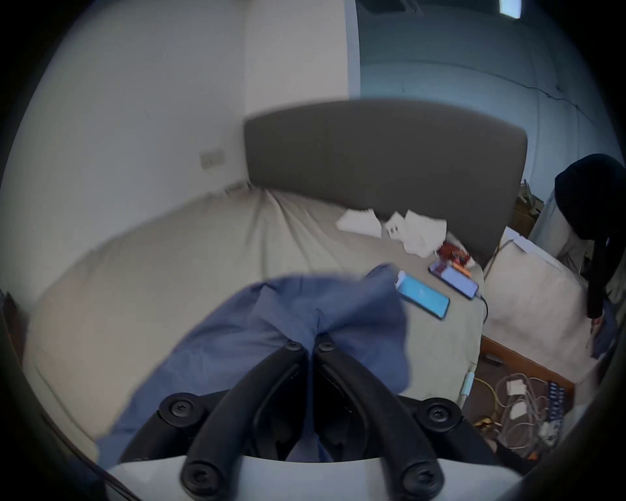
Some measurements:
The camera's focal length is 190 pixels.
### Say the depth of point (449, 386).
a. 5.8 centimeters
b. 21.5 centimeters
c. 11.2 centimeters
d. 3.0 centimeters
b. 21.5 centimeters

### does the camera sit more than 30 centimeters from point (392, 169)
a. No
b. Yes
b. Yes

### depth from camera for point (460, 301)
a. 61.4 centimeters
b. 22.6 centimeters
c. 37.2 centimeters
c. 37.2 centimeters

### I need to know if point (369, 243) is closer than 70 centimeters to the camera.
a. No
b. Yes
b. Yes

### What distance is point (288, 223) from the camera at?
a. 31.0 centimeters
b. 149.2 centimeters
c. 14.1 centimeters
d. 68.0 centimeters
d. 68.0 centimeters

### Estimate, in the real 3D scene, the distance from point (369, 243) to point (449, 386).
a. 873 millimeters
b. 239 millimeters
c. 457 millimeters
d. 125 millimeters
c. 457 millimeters

